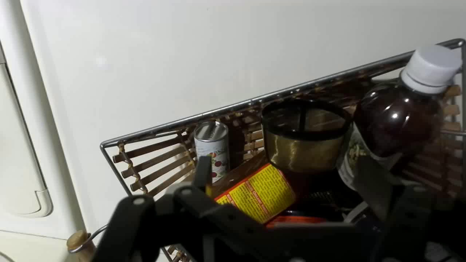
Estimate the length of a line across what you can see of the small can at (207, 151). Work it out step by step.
Physical size ≈ 3.8 cm
Edges: (195, 152), (229, 151)
Size in the image = sqrt((229 - 195)^2 + (152 - 151)^2) = 34 px
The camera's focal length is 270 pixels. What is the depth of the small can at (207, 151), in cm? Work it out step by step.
Depth = focal length * physical size / size in the image = 270 * 3.8 / 34 = 30.2 cm
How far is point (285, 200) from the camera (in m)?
0.289
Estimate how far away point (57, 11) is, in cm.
31.1
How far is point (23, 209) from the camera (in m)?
0.455
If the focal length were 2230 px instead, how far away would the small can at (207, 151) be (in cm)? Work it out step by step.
Depth = focal length * physical size / size in the image = 2230 * 3.8 / 34 = 249.2 cm
